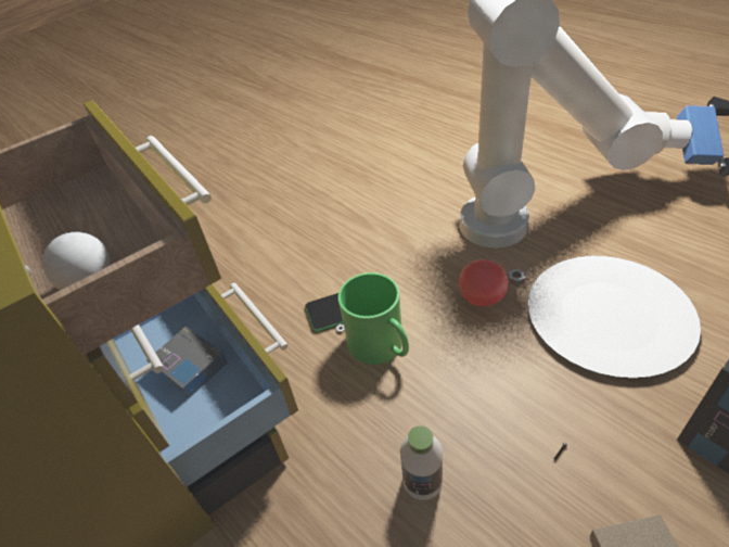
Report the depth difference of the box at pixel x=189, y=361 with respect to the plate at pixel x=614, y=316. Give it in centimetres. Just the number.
-14.0

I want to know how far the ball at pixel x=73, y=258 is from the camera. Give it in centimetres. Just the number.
46.9

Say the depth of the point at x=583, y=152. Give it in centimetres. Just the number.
120.7

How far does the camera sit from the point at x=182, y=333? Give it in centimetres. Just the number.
77.7

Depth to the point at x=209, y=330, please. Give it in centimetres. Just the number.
81.3

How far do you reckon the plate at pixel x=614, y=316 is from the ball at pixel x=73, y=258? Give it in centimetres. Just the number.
77.8

